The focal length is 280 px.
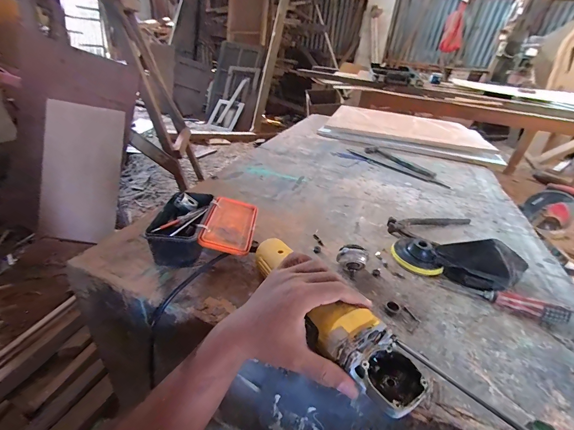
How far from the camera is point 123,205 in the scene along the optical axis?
2.060 metres

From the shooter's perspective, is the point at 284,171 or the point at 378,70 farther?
the point at 378,70

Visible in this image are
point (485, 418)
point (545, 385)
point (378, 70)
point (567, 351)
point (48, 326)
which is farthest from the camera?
point (378, 70)

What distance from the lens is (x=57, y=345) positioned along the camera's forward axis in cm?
101.2

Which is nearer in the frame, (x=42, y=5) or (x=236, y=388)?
(x=236, y=388)

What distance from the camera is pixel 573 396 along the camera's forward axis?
0.321 meters

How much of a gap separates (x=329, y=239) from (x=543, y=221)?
84.83 inches

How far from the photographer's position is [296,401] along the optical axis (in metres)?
0.372

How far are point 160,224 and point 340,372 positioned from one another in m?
0.337

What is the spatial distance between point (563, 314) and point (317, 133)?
3.288 feet

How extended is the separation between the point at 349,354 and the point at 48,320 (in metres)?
1.261

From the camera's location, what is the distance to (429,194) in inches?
30.37

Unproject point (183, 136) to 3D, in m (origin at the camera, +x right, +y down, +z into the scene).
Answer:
(-0.699, -0.528, 1.879)

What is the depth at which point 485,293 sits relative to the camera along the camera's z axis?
17.22 inches

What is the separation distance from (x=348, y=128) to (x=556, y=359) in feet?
3.583

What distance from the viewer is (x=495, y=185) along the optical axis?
2.873ft

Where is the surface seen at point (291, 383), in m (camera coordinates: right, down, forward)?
(0.006, 0.217, 0.356)

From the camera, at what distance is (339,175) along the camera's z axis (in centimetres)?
83.4

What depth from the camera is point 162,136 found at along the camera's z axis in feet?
5.394

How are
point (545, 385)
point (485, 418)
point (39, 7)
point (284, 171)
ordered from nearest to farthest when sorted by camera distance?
point (485, 418) < point (545, 385) < point (284, 171) < point (39, 7)

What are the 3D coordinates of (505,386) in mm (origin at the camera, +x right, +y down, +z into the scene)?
(255, 199, 324)

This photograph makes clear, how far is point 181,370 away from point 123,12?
1.876 meters

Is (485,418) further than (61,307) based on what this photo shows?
No
